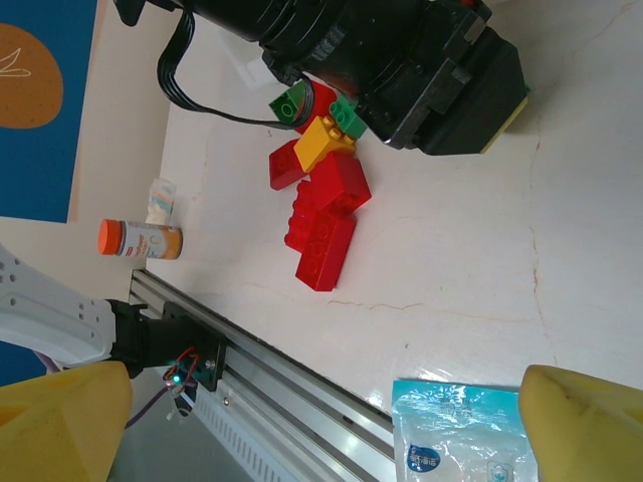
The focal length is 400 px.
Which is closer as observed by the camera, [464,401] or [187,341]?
[464,401]

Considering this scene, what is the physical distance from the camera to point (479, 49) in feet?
0.564

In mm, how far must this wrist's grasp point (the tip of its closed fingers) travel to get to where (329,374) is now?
257

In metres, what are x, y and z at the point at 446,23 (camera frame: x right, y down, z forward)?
(0.051, -0.088, 0.158)

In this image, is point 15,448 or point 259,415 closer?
point 15,448

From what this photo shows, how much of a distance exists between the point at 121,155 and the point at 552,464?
812 mm

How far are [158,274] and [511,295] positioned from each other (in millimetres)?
610

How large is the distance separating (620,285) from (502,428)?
10.0 centimetres

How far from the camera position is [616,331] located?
0.190 meters

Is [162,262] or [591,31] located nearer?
[591,31]

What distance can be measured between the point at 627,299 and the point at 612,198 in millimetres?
50

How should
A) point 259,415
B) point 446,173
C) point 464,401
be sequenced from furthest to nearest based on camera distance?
point 259,415 > point 446,173 > point 464,401

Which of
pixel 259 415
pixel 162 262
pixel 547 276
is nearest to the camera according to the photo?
pixel 547 276

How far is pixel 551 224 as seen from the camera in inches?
8.51

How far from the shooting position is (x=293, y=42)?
0.515ft

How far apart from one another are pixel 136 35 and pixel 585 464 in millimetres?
883

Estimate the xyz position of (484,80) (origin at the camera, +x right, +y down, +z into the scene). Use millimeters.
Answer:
(73, -71, 173)

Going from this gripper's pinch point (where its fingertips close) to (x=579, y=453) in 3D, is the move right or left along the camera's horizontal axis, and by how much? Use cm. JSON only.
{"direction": "right", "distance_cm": 4.8}

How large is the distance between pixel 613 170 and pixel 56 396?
0.793 feet

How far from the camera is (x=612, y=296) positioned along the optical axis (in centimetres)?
19.2

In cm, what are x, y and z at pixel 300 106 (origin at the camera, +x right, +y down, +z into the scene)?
(-1.8, -12.6, 37.2)

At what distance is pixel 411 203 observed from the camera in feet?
0.951

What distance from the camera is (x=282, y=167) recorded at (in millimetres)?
383

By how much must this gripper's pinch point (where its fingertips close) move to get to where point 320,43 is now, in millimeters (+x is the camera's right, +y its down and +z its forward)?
(-1, -113, 65)

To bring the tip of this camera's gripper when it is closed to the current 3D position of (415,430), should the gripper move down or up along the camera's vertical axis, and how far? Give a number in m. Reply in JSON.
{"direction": "down", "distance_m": 0.093}

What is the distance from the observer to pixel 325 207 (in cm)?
31.8

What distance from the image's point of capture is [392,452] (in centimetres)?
28.5
